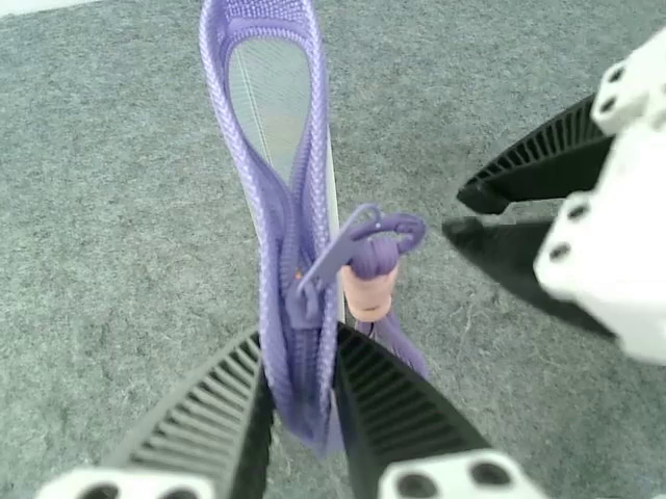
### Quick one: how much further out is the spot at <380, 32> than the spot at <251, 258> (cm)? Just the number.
11

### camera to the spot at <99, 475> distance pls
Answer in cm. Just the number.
7

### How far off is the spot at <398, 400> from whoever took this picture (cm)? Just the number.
10

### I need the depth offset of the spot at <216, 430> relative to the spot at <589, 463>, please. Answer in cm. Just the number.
-21

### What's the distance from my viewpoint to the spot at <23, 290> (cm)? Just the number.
30

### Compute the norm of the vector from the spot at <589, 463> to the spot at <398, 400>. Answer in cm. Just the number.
27

